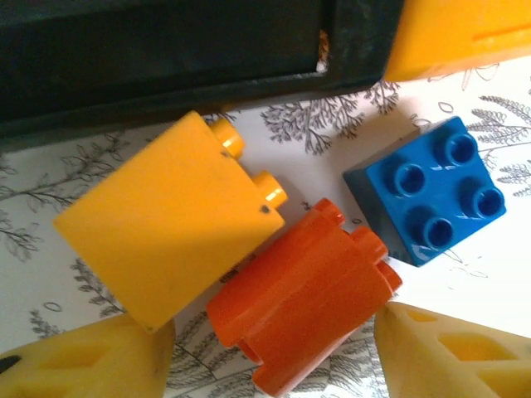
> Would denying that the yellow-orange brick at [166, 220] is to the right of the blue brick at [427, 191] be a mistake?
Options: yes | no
no
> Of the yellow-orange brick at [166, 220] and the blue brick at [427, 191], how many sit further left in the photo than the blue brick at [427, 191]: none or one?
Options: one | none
one
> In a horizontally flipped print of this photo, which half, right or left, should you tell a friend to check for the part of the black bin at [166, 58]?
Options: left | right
right
